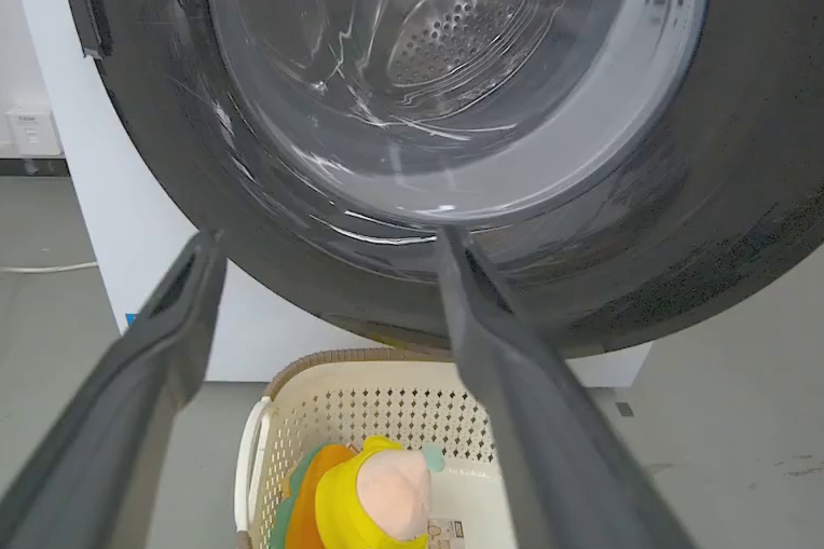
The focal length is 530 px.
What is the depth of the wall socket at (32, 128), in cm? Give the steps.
Physical size ≈ 10.7 cm
Opposite edges: (26, 106), (40, 156)
Apparent size = √((40 - 26)² + (156 - 106)²) = 52 px
Distance = focal length × physical size / apparent size = 530 × 10.7 / 52 = 109.1 cm
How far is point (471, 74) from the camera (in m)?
0.46
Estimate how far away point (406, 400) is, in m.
0.54
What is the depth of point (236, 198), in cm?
44.9
